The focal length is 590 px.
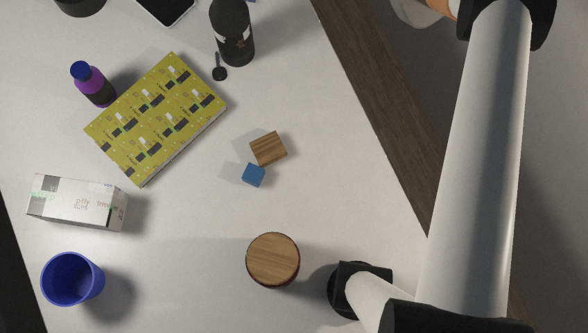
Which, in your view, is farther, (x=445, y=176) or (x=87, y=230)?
(x=87, y=230)

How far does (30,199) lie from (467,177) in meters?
0.71

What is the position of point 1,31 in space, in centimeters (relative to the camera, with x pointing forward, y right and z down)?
(102.5, -50.8, -23.4)

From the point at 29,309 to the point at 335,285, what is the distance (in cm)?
58.7

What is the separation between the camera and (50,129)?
98.4cm

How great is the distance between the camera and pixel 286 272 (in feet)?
2.69

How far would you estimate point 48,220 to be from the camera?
924 millimetres

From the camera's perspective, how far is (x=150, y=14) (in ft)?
3.37

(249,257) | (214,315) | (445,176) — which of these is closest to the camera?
(445,176)

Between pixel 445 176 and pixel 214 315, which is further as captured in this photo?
pixel 214 315

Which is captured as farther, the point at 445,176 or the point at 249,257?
the point at 249,257

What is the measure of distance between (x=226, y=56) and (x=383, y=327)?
2.348ft

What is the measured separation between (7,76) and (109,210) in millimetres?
333

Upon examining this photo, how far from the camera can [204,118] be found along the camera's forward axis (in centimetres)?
96.2

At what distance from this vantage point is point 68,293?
898 mm

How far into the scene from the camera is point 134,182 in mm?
938

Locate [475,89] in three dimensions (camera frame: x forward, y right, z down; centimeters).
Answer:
(44.9, 13.8, -5.9)

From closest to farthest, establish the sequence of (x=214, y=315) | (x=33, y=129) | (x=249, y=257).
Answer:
(x=249, y=257), (x=214, y=315), (x=33, y=129)

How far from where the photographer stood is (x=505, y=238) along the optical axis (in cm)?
35.5

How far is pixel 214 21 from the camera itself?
86.9cm

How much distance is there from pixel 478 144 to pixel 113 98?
730 mm

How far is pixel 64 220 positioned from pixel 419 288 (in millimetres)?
674

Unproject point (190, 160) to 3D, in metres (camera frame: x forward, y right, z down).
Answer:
(0.971, -0.171, -0.010)
